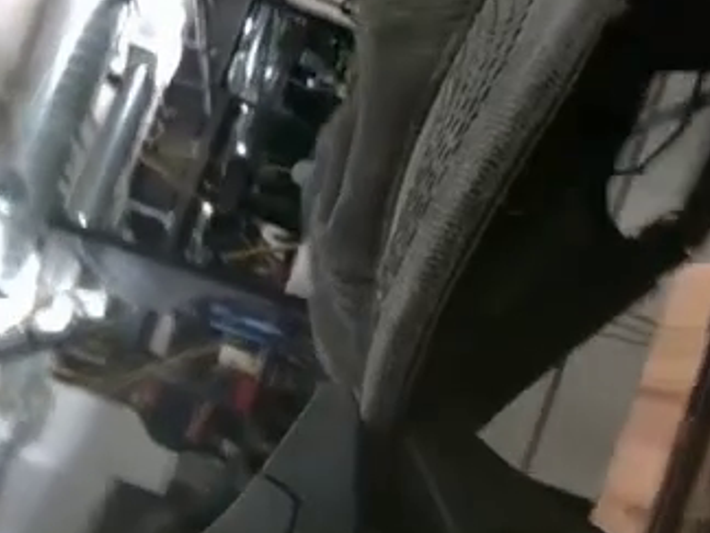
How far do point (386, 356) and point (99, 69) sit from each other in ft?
18.464

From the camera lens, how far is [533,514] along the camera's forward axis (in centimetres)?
6.7

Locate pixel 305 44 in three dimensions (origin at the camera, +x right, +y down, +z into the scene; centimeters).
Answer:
(-41.2, -177.3, 576.1)

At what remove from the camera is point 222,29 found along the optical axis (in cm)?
567.7

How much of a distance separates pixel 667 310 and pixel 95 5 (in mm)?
5165

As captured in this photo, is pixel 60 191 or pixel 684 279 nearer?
pixel 684 279

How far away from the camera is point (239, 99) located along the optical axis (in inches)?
225.12

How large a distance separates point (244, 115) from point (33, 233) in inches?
74.87

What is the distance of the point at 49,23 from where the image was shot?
4.880 metres

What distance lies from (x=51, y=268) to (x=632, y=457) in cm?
475.1

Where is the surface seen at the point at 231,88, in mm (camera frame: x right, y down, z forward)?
(-1011, -1427, 5714)

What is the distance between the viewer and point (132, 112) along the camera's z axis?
5422 mm

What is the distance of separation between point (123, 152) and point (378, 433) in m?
5.693

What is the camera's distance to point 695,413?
653 millimetres

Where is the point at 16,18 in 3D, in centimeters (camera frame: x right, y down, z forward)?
(-226.9, -165.8, 460.4)

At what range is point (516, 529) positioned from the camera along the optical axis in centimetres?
6.3

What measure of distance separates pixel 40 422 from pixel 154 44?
9.789 ft

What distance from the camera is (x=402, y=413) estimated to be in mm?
92

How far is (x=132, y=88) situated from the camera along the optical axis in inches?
213.27
